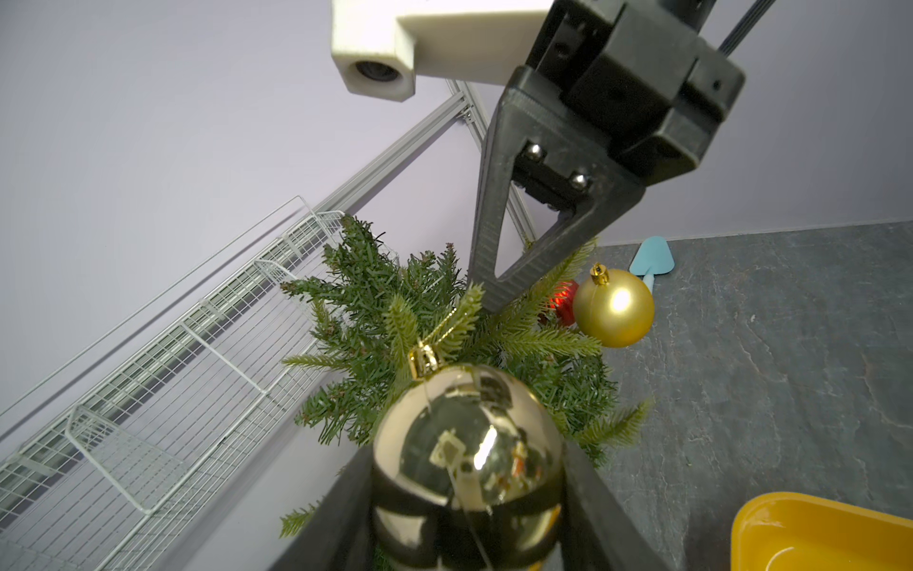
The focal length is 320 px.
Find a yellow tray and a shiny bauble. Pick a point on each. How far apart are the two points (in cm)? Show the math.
Yellow tray: pixel (794, 532), depth ~ 27.3 cm
Shiny bauble: pixel (467, 484), depth ~ 6.6 cm
Difference in the image plane ~ 32.7 cm
Depth difference = 27.3 - 6.6 = 20.7 cm
Straight-line distance = sqrt(difference in the image plane**2 + depth difference**2) = sqrt(32.7**2 + 20.7**2) = 38.7 cm
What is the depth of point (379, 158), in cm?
58.1
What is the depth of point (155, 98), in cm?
39.4
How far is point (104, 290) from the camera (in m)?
0.369
